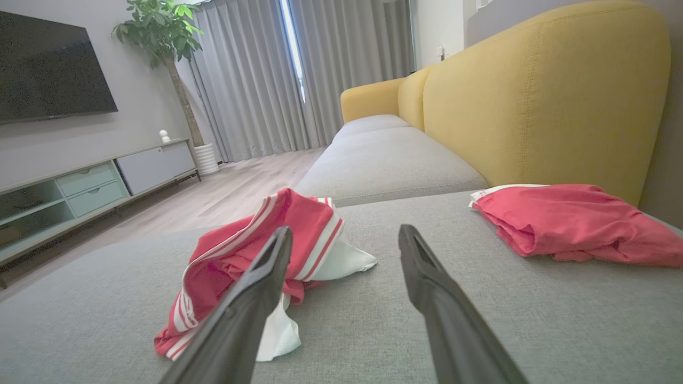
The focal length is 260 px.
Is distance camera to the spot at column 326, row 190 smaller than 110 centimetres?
yes
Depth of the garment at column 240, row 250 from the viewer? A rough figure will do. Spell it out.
twenty-five centimetres
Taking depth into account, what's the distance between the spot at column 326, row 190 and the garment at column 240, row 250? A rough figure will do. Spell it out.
forty-nine centimetres
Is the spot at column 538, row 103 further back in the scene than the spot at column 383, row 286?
yes
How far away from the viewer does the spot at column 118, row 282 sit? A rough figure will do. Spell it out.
thirty-nine centimetres
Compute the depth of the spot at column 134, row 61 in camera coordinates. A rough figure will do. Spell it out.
two hundred seventy centimetres
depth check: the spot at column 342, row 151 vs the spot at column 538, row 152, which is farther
the spot at column 342, row 151
